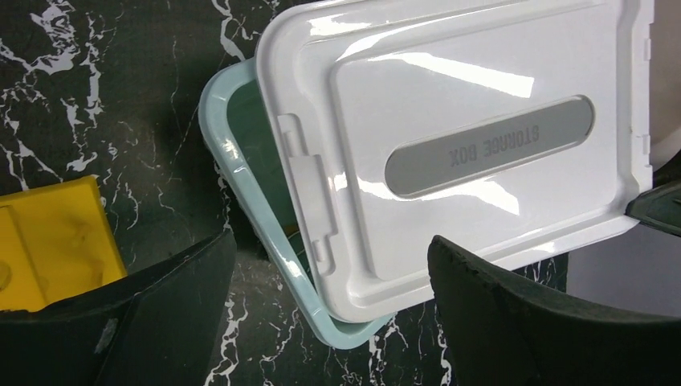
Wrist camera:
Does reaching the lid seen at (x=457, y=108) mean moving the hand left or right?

Right.

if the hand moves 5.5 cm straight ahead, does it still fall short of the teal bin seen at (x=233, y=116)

Yes.

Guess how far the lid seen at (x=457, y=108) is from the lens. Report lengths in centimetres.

22.2 cm.

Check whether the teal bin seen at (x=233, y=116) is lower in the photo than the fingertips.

No.

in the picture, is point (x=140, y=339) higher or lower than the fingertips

Lower.

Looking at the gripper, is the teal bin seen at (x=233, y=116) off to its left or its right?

Left.

